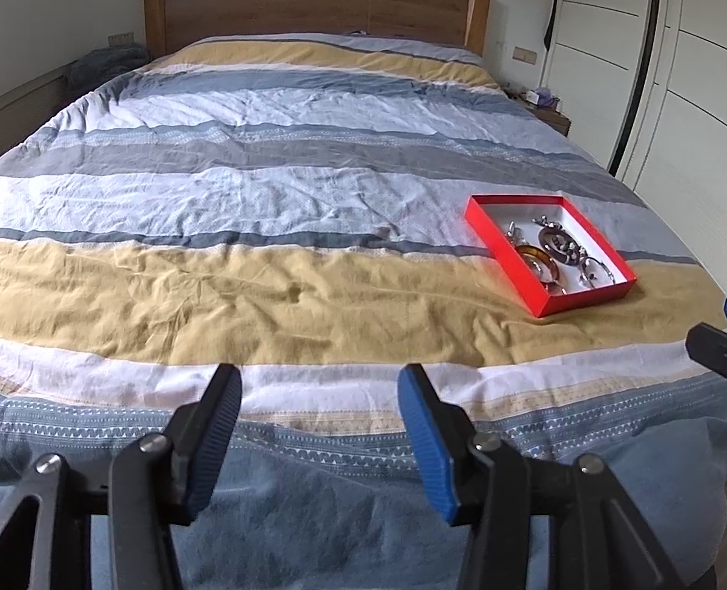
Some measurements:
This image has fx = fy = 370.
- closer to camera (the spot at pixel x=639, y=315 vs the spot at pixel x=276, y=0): the spot at pixel x=639, y=315
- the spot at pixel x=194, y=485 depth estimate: 6.5 cm
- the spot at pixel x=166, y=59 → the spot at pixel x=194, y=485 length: 179.1 cm
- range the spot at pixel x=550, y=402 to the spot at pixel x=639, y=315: 25.3 cm
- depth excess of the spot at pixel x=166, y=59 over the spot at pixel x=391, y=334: 88.0 cm
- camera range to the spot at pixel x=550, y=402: 30.8 cm
